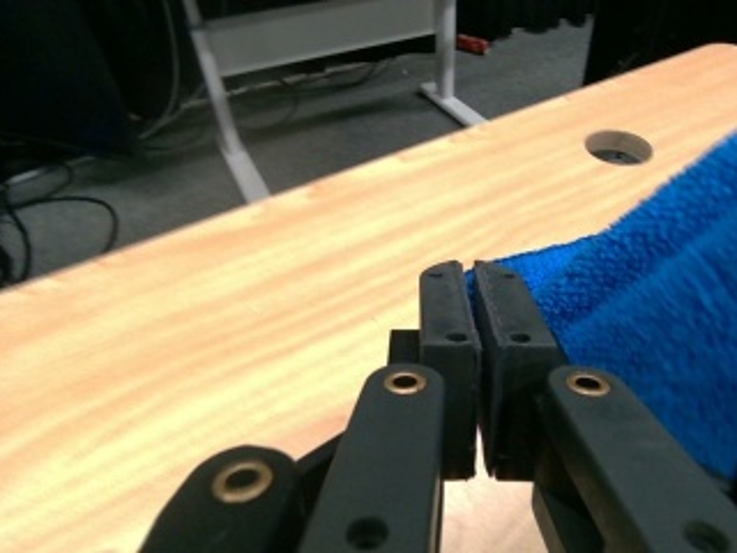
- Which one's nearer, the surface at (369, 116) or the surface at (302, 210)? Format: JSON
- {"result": "surface at (302, 210)"}
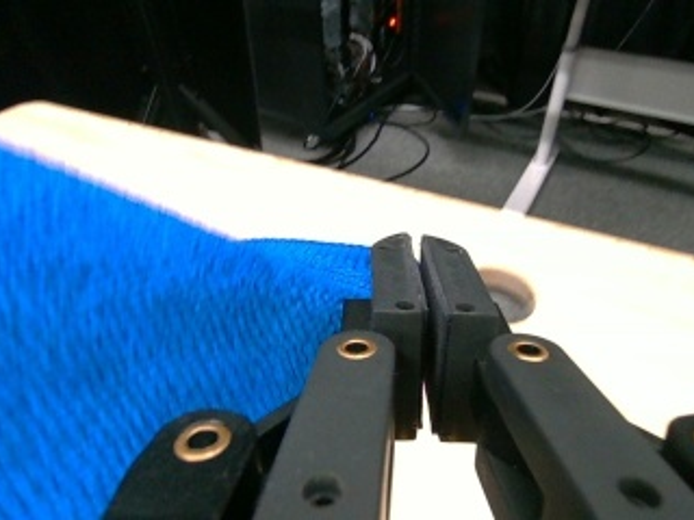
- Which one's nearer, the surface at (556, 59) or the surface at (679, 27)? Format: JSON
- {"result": "surface at (679, 27)"}
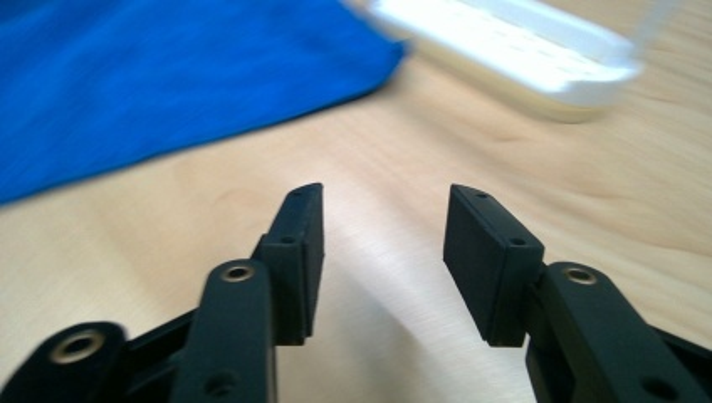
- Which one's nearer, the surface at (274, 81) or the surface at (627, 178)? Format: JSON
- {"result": "surface at (627, 178)"}
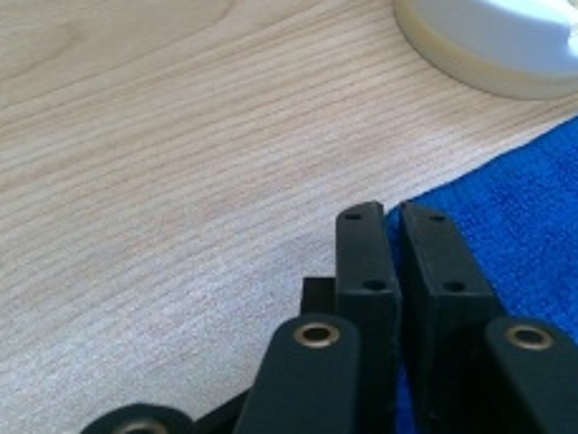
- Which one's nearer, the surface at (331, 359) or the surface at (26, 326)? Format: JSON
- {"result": "surface at (331, 359)"}
